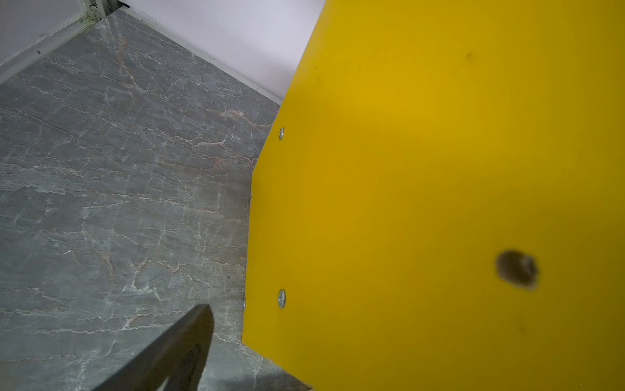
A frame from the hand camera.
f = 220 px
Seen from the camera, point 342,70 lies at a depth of 11.2 centimetres.
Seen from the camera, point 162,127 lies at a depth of 29.1 centimetres.
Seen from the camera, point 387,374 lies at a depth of 6.3 centimetres.
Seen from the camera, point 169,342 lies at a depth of 7.1 centimetres.
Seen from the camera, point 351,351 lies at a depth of 7.8 centimetres.
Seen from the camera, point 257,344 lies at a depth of 18.8 centimetres.
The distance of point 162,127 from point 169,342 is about 29.9 centimetres.
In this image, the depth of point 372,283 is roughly 7.2 centimetres.
